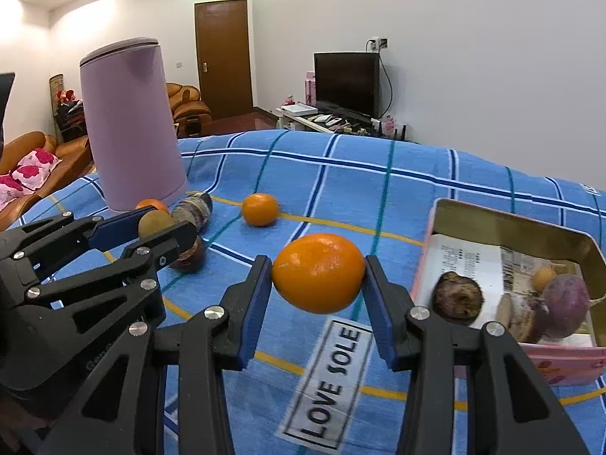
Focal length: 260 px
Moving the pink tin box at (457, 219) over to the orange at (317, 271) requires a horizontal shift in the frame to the left.
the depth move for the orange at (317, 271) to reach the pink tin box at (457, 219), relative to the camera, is farther
